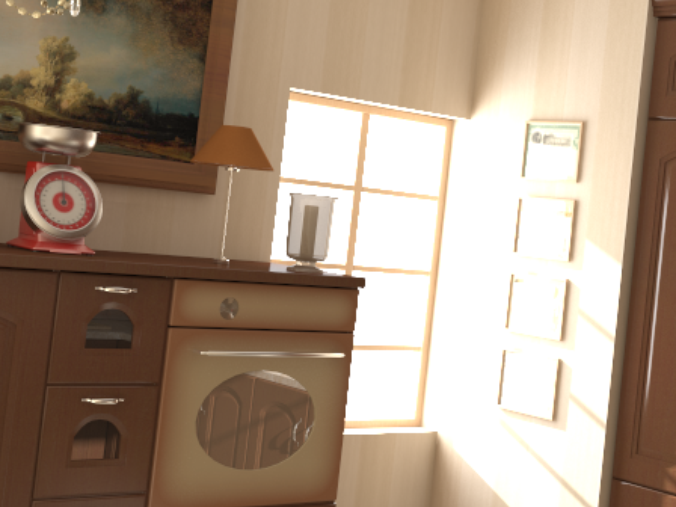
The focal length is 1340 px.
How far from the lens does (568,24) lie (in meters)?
4.34

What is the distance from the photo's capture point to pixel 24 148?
3732 millimetres

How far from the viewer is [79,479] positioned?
3420 mm

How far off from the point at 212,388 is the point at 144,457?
245mm

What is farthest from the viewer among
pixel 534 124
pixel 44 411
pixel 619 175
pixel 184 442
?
pixel 534 124

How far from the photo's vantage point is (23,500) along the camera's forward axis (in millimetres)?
3343

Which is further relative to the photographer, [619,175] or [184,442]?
[619,175]

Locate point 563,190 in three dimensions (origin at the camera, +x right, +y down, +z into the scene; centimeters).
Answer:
(73, -20, 430)

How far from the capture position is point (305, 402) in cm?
379

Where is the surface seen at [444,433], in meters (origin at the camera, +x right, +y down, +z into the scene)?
(0.37, 0.63, 4.70)

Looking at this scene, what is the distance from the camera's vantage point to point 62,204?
350 centimetres

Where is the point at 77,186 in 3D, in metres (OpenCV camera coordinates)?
(-0.66, -0.18, 3.55)

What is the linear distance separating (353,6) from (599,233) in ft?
3.58

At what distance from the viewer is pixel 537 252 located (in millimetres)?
4381

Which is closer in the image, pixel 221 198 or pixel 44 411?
pixel 44 411

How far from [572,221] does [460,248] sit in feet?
1.82

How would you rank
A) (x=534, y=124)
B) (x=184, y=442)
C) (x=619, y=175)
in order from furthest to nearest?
(x=534, y=124) > (x=619, y=175) > (x=184, y=442)

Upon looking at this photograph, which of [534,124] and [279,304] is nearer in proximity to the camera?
[279,304]

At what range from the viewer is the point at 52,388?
132 inches

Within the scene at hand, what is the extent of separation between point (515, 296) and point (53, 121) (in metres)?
1.60

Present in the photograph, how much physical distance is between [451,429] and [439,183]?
863 mm

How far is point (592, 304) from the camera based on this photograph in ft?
13.7

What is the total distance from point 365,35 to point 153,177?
91 centimetres
